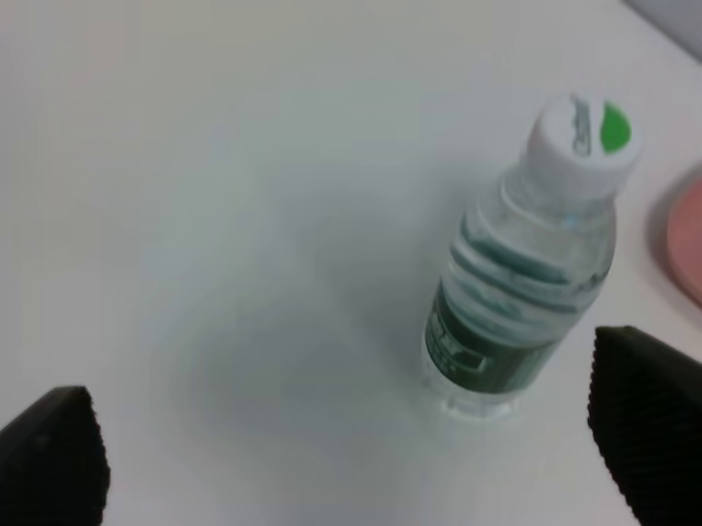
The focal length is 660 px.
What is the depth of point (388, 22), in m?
0.496
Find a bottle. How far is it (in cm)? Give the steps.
Pixel: (528, 296)
Edge pixels: (458, 227), (601, 286)
Size in the image = √((601 − 458)² + (286 − 227)²) = 155 px
True size ≈ 5.6 cm
Depth = focal length × true size ÷ size in the image = 660 × 5.6 ÷ 155 = 23.8 cm
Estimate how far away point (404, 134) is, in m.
0.435
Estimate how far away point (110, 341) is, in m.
0.339
